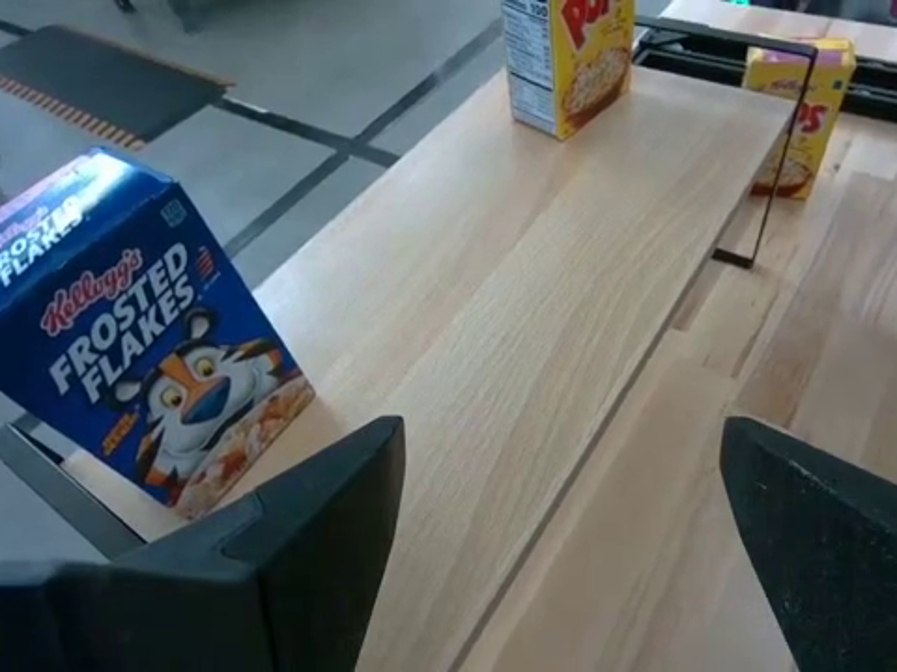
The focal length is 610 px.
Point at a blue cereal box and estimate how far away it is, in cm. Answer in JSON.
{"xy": [83, 297], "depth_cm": 17.0}
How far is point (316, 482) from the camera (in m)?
0.077
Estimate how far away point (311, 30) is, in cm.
277.4
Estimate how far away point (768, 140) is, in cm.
35.1
